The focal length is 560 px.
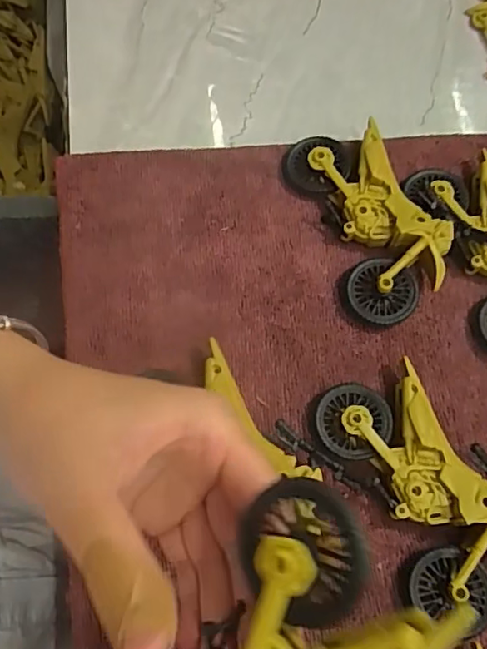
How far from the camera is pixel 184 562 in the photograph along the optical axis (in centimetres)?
20.5

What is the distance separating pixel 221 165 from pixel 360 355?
0.135 m

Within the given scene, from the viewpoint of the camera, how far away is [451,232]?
30.0cm

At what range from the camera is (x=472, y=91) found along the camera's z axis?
369mm

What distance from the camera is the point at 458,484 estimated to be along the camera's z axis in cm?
25.7

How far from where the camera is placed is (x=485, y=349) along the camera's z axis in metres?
0.299

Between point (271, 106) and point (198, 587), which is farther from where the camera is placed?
point (271, 106)

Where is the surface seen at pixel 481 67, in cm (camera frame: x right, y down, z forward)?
(15.4, -16.6, 37.7)

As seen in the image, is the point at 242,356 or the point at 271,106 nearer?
the point at 242,356

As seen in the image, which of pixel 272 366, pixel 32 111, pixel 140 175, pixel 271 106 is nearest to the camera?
pixel 272 366

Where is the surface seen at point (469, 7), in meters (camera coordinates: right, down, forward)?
(0.152, -0.214, 0.395)

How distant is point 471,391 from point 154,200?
0.197 m

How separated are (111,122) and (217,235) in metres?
0.103

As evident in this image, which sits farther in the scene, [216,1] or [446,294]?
[216,1]

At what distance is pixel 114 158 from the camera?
0.319m

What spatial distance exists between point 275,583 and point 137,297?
0.600ft

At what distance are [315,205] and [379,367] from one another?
3.91 inches

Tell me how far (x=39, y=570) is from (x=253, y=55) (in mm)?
349

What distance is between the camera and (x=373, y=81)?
0.366m

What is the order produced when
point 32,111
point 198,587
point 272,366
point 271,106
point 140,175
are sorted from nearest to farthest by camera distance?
point 198,587 < point 272,366 < point 140,175 < point 271,106 < point 32,111

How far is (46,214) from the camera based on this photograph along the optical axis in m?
0.417

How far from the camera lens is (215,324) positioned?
291 mm

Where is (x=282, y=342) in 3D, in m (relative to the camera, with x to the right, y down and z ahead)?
(0.020, 0.010, 0.291)
